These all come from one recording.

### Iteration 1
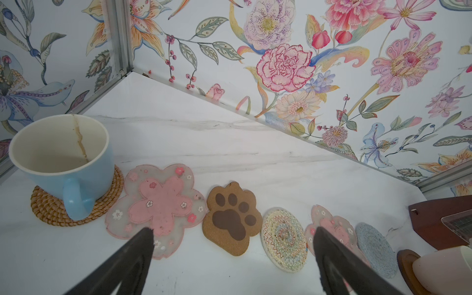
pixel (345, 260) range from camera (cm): 7
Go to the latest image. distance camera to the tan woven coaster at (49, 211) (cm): 23
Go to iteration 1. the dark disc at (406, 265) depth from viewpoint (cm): 39

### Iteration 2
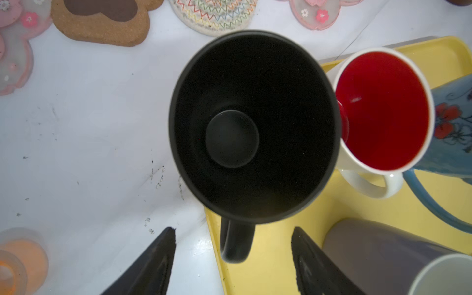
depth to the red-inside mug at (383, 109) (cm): 14

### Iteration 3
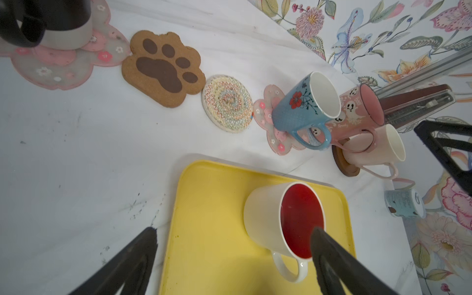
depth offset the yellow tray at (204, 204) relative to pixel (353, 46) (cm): -35

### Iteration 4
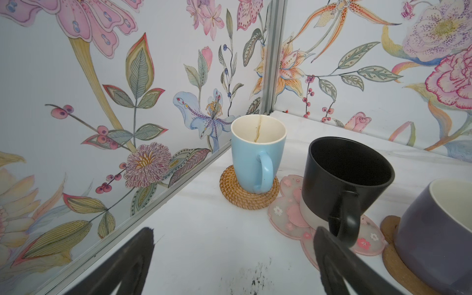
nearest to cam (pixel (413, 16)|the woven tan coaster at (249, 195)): woven tan coaster at (249, 195)
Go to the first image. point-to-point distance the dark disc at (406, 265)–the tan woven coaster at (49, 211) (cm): 70
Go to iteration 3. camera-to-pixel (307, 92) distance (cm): 26
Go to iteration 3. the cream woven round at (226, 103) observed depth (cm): 29
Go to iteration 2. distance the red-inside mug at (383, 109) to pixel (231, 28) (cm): 17
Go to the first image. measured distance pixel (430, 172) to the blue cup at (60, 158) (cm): 112
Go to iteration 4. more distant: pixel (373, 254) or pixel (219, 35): pixel (219, 35)
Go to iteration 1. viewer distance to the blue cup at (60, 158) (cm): 23
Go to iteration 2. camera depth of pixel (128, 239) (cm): 16
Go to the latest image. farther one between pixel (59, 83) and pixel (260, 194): pixel (260, 194)
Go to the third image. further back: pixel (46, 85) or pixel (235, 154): pixel (235, 154)
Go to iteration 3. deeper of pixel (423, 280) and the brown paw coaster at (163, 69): pixel (423, 280)
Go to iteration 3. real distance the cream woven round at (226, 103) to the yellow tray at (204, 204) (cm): 16
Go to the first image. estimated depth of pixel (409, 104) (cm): 50
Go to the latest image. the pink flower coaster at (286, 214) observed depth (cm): 25
